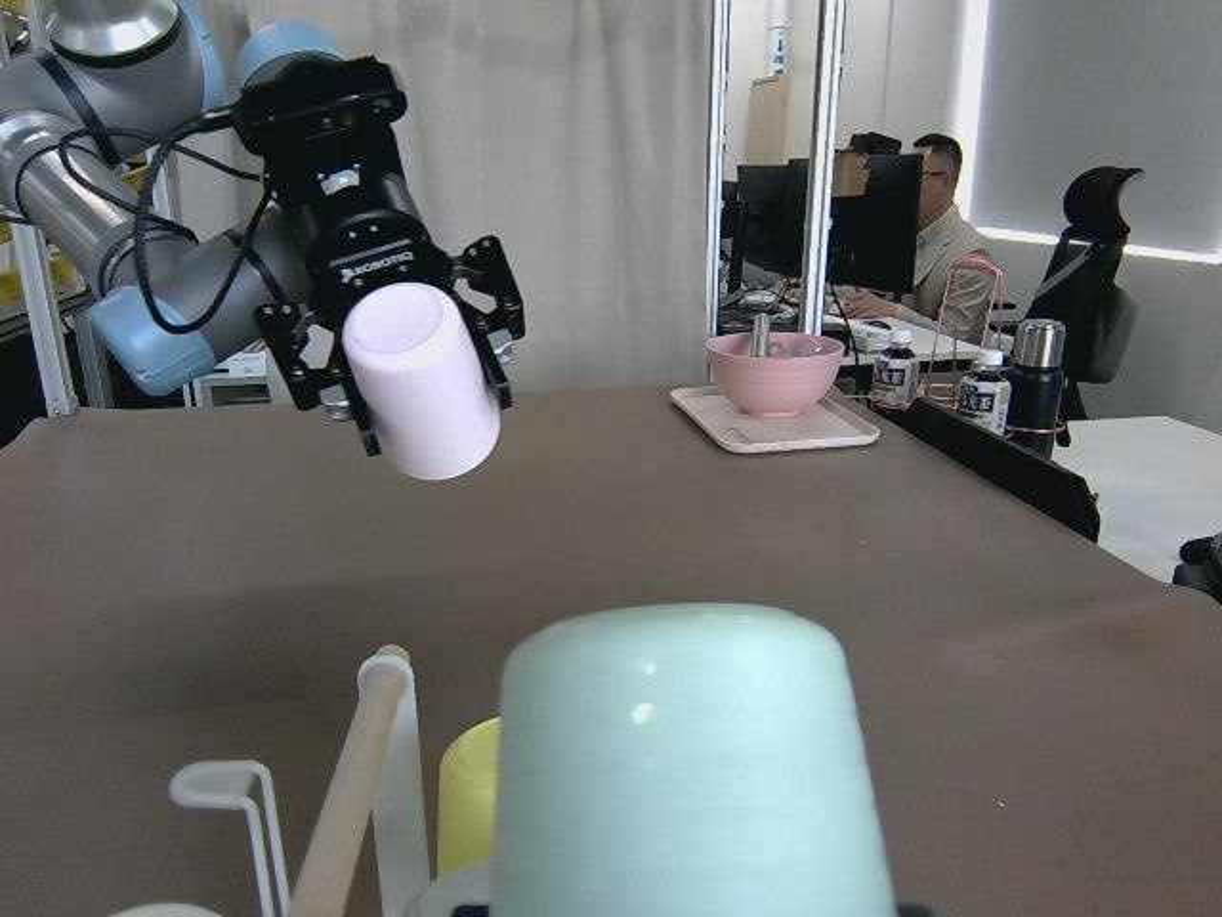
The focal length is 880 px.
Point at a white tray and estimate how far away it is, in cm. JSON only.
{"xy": [829, 425], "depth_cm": 120.8}
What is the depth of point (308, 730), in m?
0.57
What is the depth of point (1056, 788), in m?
0.52
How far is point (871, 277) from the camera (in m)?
2.18
